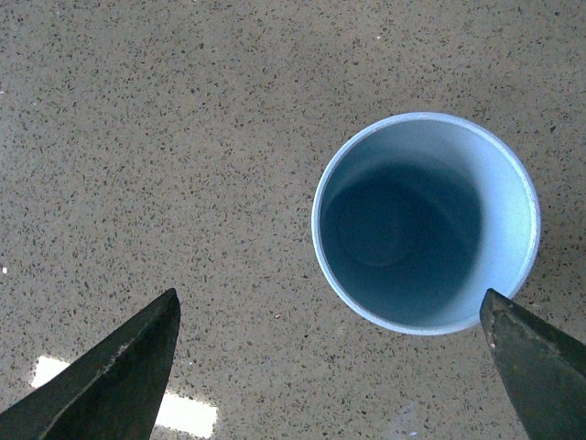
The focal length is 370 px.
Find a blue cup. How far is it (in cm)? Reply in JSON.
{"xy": [426, 219], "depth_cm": 22.4}
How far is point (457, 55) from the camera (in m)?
0.233
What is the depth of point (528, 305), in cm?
21.8
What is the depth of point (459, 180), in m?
0.162
